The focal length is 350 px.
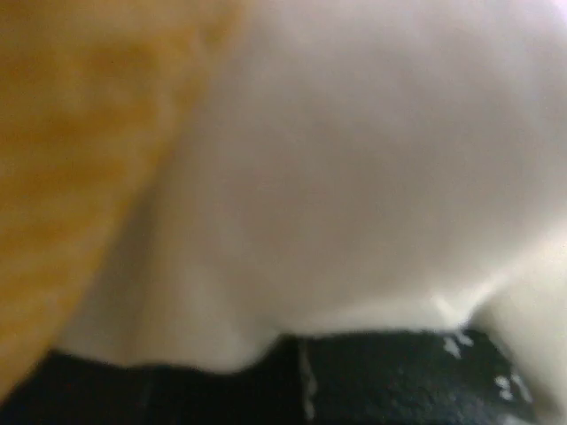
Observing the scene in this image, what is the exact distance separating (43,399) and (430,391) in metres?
0.03

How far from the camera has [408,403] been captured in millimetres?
30

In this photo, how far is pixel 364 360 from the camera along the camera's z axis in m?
0.03

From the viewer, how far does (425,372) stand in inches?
1.23

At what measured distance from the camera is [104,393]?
0.099 ft

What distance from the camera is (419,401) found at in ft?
0.10

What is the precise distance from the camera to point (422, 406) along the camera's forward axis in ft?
0.10

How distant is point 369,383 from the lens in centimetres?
3.1

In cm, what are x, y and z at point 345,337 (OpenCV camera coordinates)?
(0.6, 1.2, 3.3)

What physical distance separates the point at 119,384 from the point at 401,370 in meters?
0.03

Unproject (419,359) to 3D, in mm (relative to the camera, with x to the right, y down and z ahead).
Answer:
(12, 13, 32)

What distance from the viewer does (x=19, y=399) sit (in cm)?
3.0

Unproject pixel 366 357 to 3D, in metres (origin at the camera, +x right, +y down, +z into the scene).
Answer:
(0.007, 0.013, 0.032)

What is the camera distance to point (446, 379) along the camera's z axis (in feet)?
0.10
